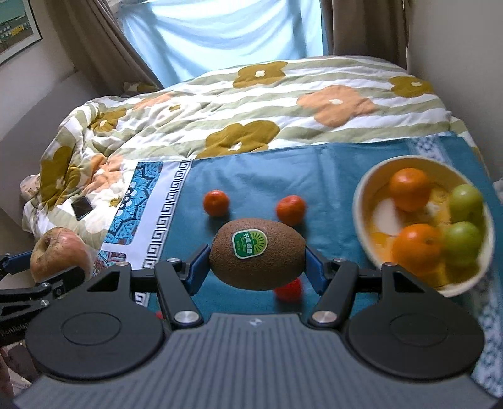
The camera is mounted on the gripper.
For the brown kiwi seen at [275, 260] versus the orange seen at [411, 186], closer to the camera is the brown kiwi.
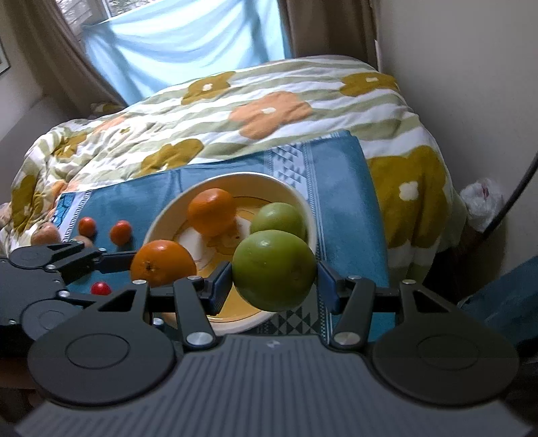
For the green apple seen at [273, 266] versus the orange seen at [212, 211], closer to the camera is the green apple.
